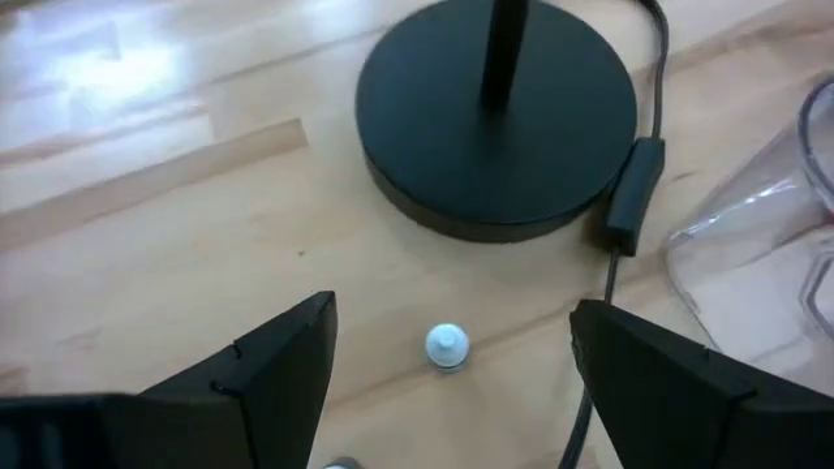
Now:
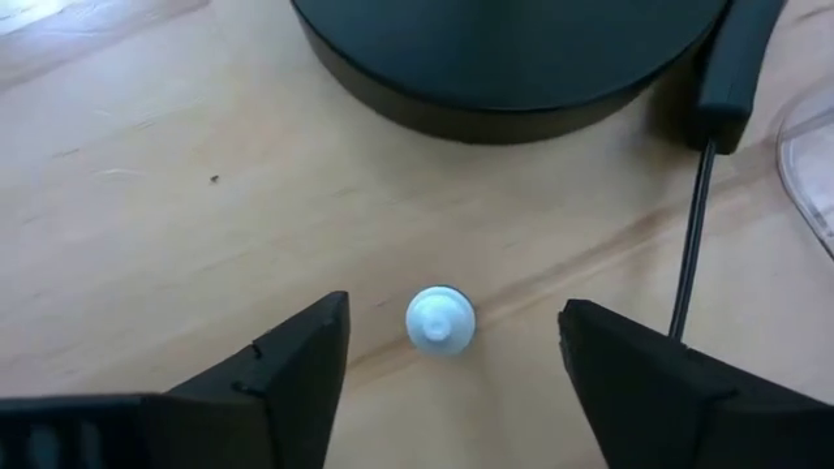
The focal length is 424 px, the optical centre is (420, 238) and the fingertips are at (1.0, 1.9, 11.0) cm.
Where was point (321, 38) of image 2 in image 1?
[380, 171]
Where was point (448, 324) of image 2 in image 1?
[454, 340]
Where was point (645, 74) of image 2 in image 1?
[578, 205]
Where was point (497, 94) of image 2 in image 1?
[487, 212]
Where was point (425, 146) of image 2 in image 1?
[441, 241]
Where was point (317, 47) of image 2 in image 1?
[376, 177]
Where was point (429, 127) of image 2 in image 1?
[444, 229]
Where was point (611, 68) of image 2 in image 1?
[556, 201]
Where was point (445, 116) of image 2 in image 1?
[454, 223]
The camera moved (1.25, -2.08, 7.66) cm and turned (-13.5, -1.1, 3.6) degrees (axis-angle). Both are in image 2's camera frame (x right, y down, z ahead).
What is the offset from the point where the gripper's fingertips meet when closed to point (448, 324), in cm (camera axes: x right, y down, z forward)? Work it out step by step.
In image 1: (454, 340)
Lens distortion: small
Without the rotation = (454, 340) rotated by (13.5, 1.1, -3.6) degrees = (464, 236)
Disparity in y = 236 - 324 = -88 px
Pixels from centre = 236 - 238 = -2 px
Depth = (focal length * move down - pixels from centre * move ahead) / disparity = (424 * (-2.08) - (-2) * 7.66) / (-88) = (-881.92 - (-15.32)) / (-88) = -866.6 / (-88) = 9.8 cm
Right of the camera = (x - centre x) * depth / focal length = (448 - 420) * 9.8 / 424 = 0.6 cm
Down from the camera = (y - centre y) * depth / focal length = (324 - 238) * 9.8 / 424 = 2.0 cm
From the fingertips = (right, down, depth) - fingertips = (0.6, 2.0, 9.8) - (1.0, 1.9, 11.0) = (-0.4, 0.1, -1.2) cm
Would the fingertips close on that exact spot? yes
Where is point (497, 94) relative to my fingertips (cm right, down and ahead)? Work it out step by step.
In image 1: (487, 212)
Lens distortion: small, but the parallax is too slight for a reliable depth
Estimated depth ≈ 12.8 cm
Right of the camera = (x - centre x) * depth / focal length = (497 - 420) * 12.8 / 424 = 2.3 cm
Down from the camera = (y - centre y) * depth / focal length = (94 - 238) * 12.8 / 424 = -4.3 cm
From the fingertips = (right, down, depth) - fingertips = (2.3, -4.3, 12.8) - (1.0, 1.9, 11.0) = (1.3, -6.2, 1.8) cm
Would the fingertips close on that exact spot? no
